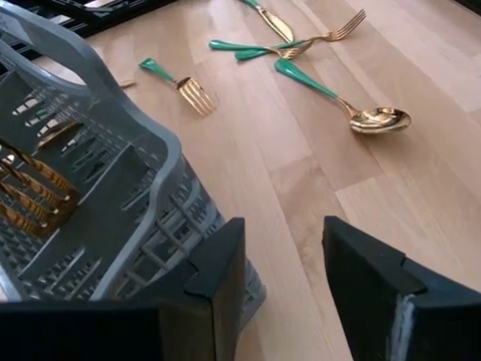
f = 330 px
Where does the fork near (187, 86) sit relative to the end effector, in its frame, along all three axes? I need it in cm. 9.2 centimetres to the left / 2.0 centimetres up / 33.1 centimetres forward
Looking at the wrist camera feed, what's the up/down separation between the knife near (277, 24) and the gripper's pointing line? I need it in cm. 10.0 centimetres up
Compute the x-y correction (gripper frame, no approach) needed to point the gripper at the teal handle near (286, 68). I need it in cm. 3.1 centimetres to the right / 4.2 centimetres up
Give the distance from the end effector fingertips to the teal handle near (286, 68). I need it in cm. roughly 33.4 centimetres
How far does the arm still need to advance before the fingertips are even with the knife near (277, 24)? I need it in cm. roughly 42.8 centimetres
